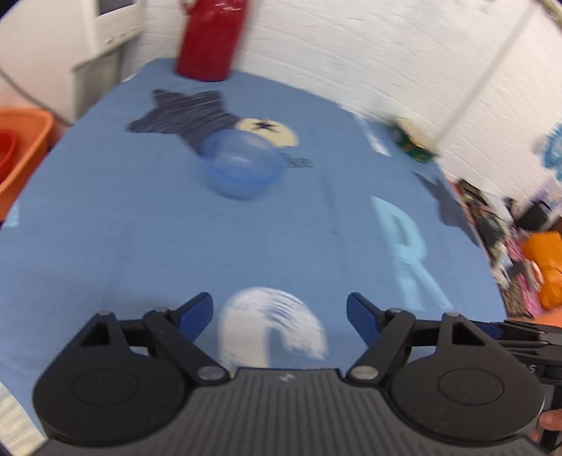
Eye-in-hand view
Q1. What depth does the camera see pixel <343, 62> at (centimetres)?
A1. 57.3 centimetres

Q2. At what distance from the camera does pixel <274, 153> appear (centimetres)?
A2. 33.5 centimetres

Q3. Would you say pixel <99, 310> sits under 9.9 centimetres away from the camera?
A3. No

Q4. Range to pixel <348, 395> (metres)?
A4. 0.051 metres

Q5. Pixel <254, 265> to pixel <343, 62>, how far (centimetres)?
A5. 59.7 centimetres

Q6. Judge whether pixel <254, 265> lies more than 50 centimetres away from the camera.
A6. No

